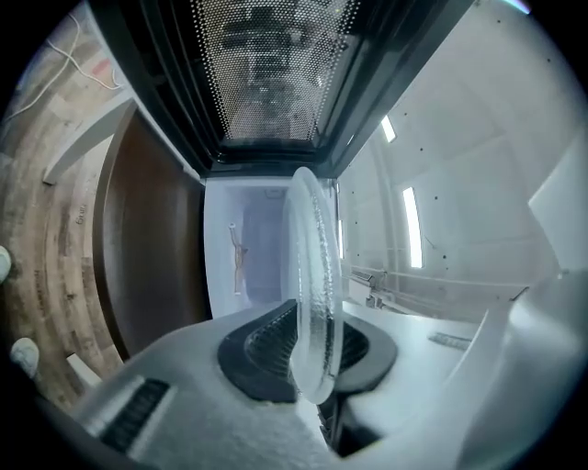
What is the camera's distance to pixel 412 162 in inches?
90.04

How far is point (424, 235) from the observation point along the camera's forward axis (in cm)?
216.8

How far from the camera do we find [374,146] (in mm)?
3279

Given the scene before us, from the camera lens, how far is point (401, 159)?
2571mm

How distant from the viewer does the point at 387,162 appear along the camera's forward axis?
296.5 centimetres

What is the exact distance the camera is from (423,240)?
2.176 meters
